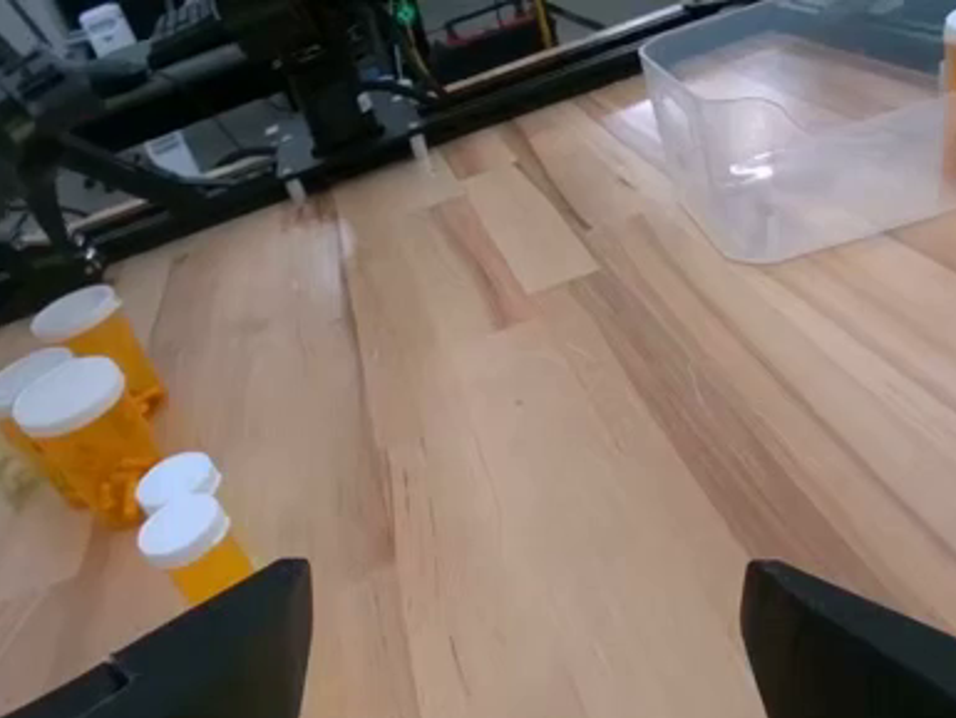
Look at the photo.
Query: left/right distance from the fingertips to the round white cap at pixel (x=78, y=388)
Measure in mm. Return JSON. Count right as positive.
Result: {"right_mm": -169}
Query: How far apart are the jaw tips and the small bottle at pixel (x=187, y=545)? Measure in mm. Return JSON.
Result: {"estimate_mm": 158}
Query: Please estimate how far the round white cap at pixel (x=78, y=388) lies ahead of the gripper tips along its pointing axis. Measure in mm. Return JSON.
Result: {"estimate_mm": 221}
